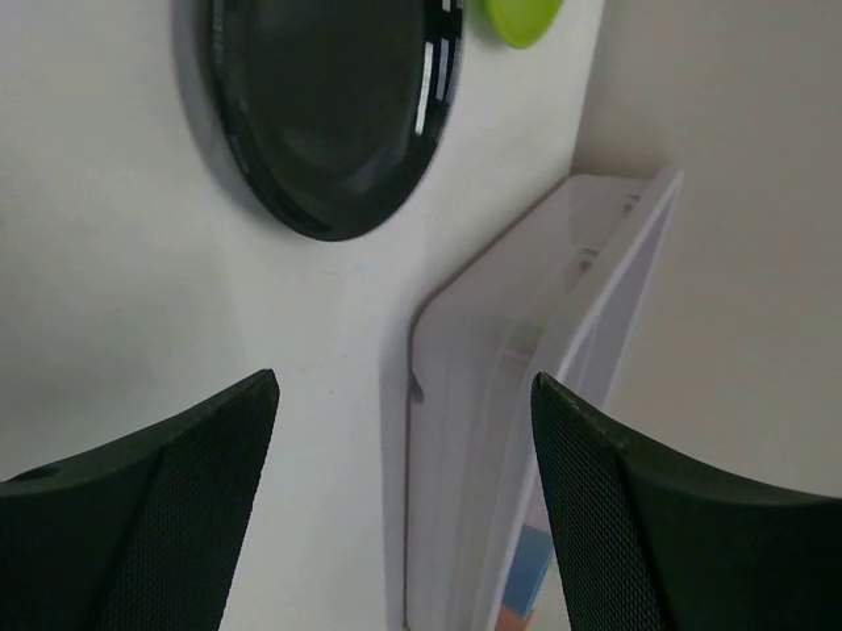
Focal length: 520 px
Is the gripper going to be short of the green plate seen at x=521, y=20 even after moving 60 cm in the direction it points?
no
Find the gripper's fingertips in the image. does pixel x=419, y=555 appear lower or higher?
lower
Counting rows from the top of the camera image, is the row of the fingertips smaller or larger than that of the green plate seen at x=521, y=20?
larger
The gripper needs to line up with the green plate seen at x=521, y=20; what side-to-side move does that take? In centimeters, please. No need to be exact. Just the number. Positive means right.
+7
